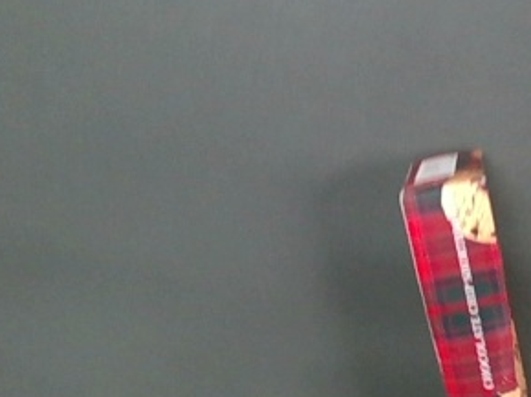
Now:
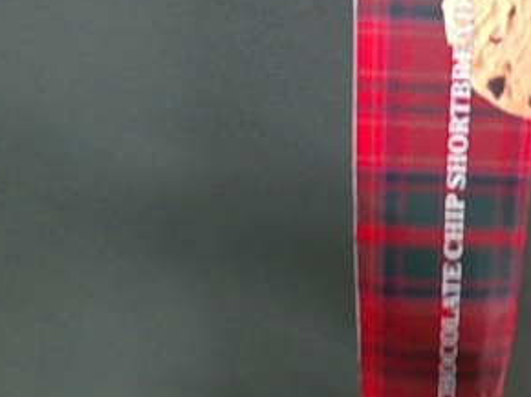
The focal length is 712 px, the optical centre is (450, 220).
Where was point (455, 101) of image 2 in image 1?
[457, 242]
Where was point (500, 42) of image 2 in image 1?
[471, 212]
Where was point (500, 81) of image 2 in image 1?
[475, 229]
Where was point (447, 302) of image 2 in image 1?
[477, 335]
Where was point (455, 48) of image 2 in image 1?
[451, 220]
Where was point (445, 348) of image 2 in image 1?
[481, 357]
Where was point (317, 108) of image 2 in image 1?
[391, 244]
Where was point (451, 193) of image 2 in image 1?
[466, 283]
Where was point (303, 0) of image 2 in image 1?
[371, 189]
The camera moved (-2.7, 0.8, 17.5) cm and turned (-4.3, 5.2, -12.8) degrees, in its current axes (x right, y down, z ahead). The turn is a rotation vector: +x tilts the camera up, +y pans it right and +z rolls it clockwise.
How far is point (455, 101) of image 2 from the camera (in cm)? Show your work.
Same point in image 1: (457, 242)
Lens distortion: small
Corrected for the turn = (457, 242) rotated by (4.3, -5.2, 12.8) degrees = (394, 183)
Disparity in y = 183 − 101 = 82 px
Pixels from centre = 183 − 220 = -37 px
Depth = (focal length × move down − pixels from centre × move ahead) ÷ disparity = (712 × 0.8 − (-37) × 17.5) ÷ 82 = (569.6 − (-647.5)) ÷ 82 = 1217.1 ÷ 82 = 14.8 cm
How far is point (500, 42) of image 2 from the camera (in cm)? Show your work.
Same point in image 1: (471, 212)
Lens distortion: small
Corrected for the turn = (471, 212) rotated by (4.3, -5.2, 12.8) degrees = (414, 156)
Disparity in y = 156 − 42 = 114 px
Pixels from centre = 156 − 220 = -64 px
Depth = (focal length × move down − pixels from centre × move ahead) ÷ disparity = (712 × 0.8 − (-64) × 17.5) ÷ 114 = (569.6 − (-1120)) ÷ 114 = 1689.6 ÷ 114 = 14.8 cm
